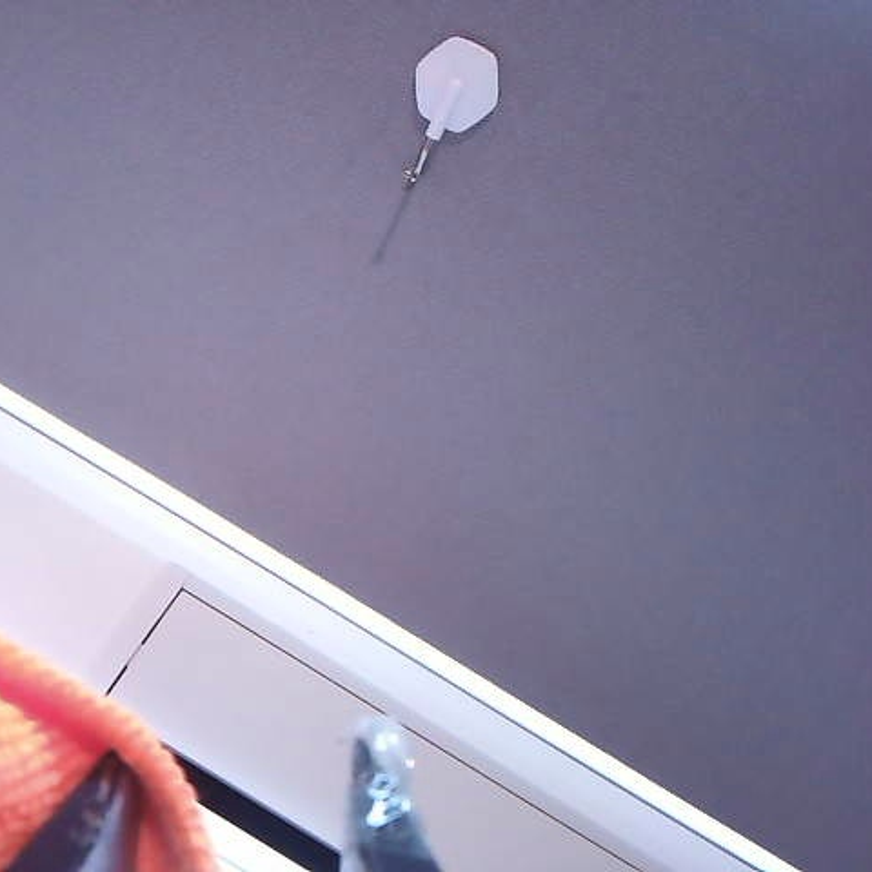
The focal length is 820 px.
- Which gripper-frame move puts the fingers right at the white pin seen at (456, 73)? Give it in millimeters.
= 51 right, 36 up, 261 forward
